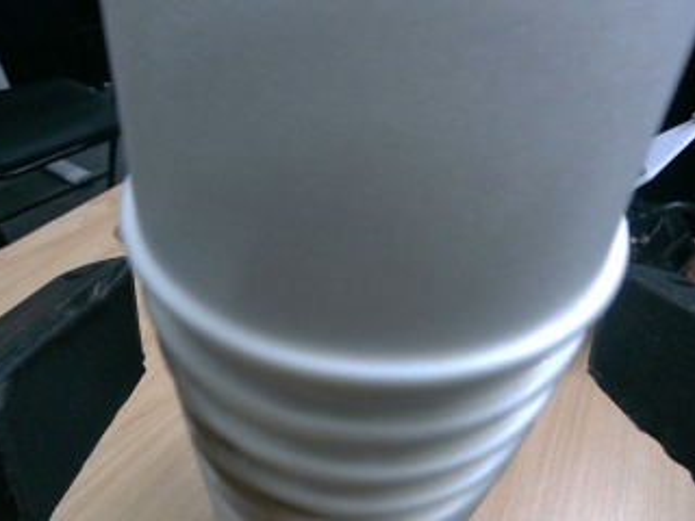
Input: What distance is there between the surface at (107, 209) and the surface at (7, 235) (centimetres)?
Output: 118.3 cm
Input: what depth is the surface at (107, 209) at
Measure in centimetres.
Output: 49.8 cm
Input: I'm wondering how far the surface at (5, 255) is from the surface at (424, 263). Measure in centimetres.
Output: 50.9 cm
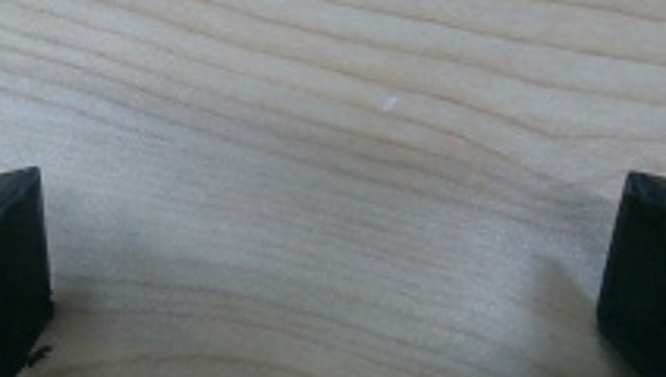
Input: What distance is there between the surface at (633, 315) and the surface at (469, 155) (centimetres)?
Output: 3.7 cm
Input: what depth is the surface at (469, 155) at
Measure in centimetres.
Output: 11.7 cm
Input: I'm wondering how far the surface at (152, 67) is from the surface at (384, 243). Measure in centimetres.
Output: 5.1 cm
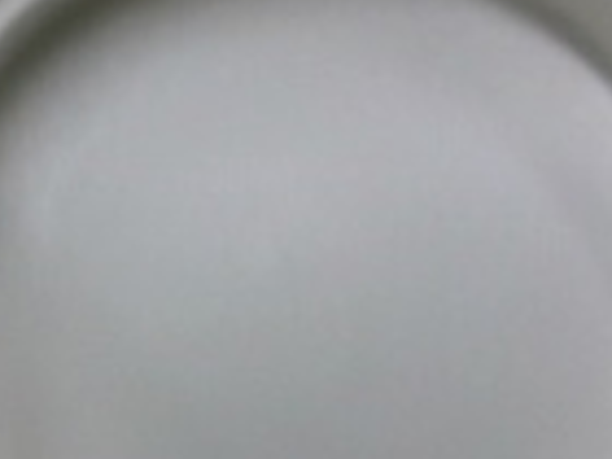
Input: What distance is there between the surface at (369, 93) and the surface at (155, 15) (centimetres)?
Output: 1.9 cm
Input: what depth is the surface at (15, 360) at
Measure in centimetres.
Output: 7.3 cm
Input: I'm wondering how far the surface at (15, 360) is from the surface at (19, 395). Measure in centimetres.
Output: 0.3 cm
